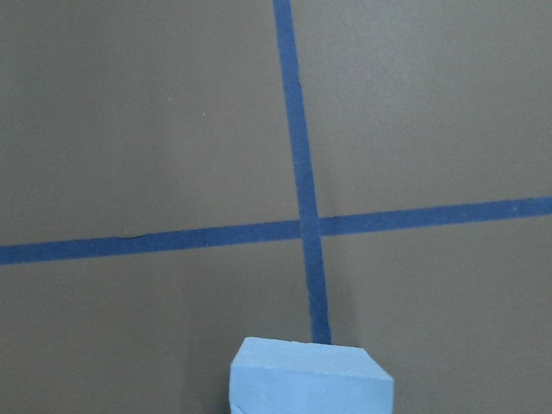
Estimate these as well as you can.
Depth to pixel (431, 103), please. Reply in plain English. Roughly 22.1 cm.
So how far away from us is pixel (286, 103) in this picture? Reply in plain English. 22.3 cm from the camera.
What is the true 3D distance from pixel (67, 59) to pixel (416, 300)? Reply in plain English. Straight line: 23.4 cm.
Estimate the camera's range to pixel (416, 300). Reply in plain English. Roughly 20.6 cm.
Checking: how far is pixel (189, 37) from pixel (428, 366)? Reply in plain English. My estimate is 22.0 cm.
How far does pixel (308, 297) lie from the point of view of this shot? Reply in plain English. Close to 20.7 cm.
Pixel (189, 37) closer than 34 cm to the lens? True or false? true
